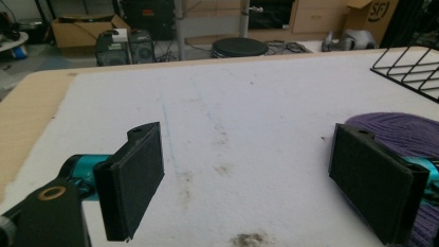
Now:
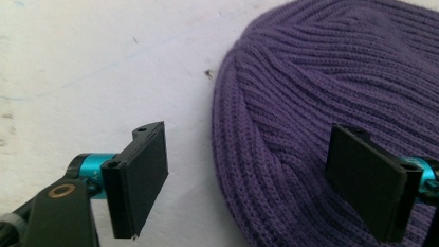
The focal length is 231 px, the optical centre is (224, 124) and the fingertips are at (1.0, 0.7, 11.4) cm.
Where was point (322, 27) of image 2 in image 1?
[392, 125]
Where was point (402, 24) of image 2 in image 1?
out of view
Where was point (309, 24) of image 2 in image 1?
[385, 123]
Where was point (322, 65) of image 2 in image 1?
[393, 141]
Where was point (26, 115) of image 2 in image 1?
[232, 134]
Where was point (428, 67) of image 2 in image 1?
out of view
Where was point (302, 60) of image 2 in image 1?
[381, 137]
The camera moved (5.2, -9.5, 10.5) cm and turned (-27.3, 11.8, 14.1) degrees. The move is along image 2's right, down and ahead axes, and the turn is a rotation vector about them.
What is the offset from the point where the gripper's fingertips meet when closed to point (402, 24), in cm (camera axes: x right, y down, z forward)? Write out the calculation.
In image 1: out of view, so can't triangulate
Estimated depth ~ 15.4 cm
Right of the camera = (x - centre x) * depth / focal length = (402 - 224) * 15.4 / 231 = 11.9 cm
Down from the camera = (y - centre y) * depth / focal length = (24 - 124) * 15.4 / 231 = -6.7 cm
Offset = (right, down, depth) - fingertips = (11.9, -6.7, 15.4) - (1.0, 0.7, 11.4) = (10.9, -7.4, 4.0) cm
Would the fingertips close on that exact spot? no
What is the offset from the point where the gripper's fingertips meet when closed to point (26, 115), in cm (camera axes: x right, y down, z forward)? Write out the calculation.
In image 1: (232, 134)
Lens distortion: small
Without the rotation = (232, 134) rotated by (27.3, -11.8, -14.1) degrees = (170, 21)
Disparity in x = 170 - 26 = 144 px
Pixels from centre = 170 - 224 = -54 px
Depth = (focal length * move right - pixels from centre * move ahead) / disparity = (231 * 5.2 - (-54) * 10.5) / 144 = (1201.2 - (-567)) / 144 = 1768.2 / 144 = 12.3 cm
Right of the camera ~ -10.7 cm
Down from the camera ~ -0.5 cm
Offset = (right, down, depth) - fingertips = (-10.7, -0.5, 12.3) - (1.0, 0.7, 11.4) = (-11.7, -1.2, 0.9) cm
Would the fingertips close on that exact spot? no
